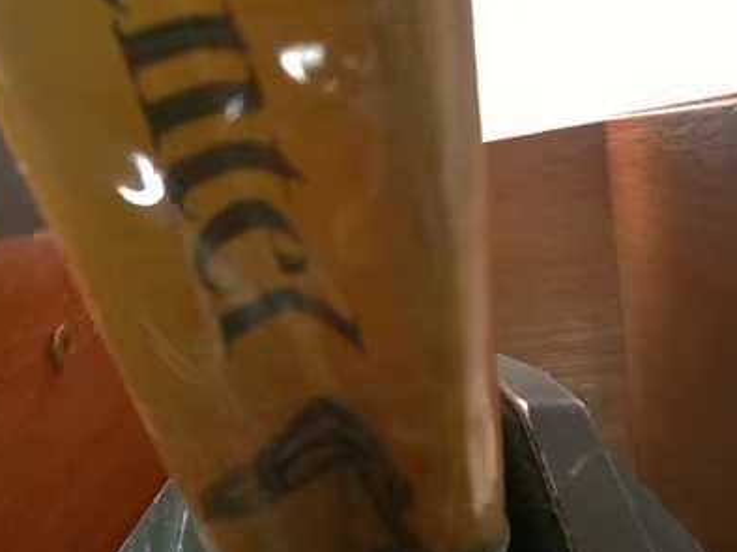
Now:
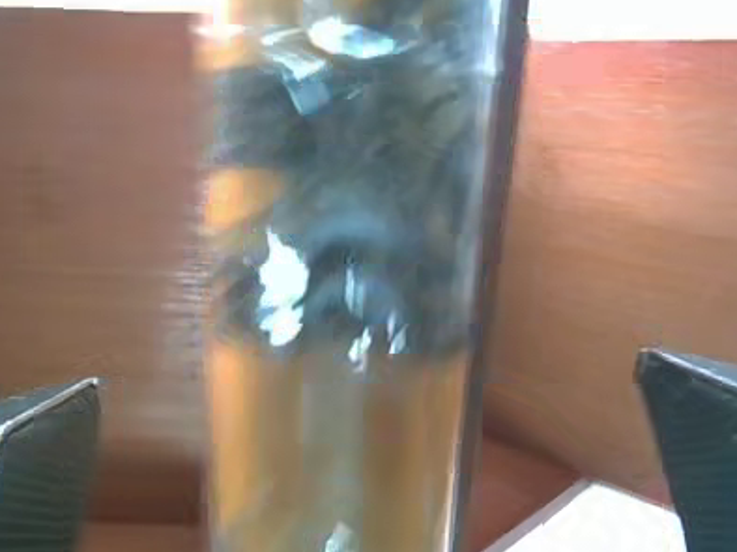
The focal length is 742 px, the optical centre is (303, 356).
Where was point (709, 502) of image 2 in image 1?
on the gripper
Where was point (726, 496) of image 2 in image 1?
on the gripper
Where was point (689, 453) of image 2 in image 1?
on the gripper
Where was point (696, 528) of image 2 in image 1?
on the gripper
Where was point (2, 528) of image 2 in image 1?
on the gripper
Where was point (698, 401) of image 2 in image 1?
on the gripper
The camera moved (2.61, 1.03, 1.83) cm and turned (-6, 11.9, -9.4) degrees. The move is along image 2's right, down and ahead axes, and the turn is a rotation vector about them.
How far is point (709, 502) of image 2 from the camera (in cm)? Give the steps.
Match in image 1: it moves with the camera, so can't triangulate
Depth by eye ≈ 8.9 cm
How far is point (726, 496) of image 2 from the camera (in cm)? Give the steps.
Match in image 1: it moves with the camera, so can't triangulate
Depth by eye ≈ 8.4 cm
